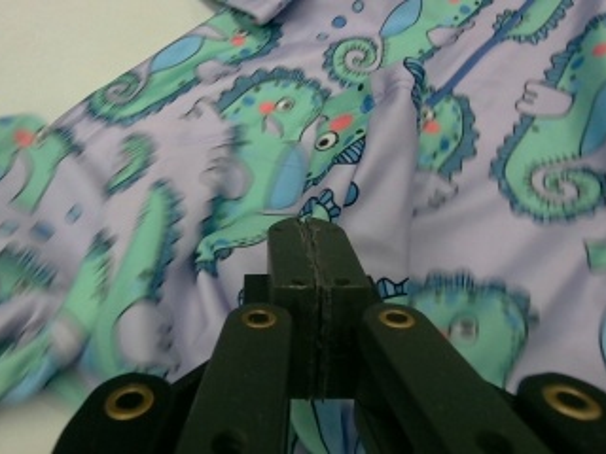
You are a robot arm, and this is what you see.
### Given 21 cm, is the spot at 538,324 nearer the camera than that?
Yep.

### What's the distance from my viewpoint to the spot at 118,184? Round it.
That's 18 cm.

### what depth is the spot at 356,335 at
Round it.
Roughly 8 cm from the viewpoint.

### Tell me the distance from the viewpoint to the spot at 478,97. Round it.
Around 20 cm.

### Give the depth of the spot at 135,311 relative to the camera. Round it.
Around 14 cm.

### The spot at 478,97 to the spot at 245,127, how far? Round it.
Straight line: 11 cm.

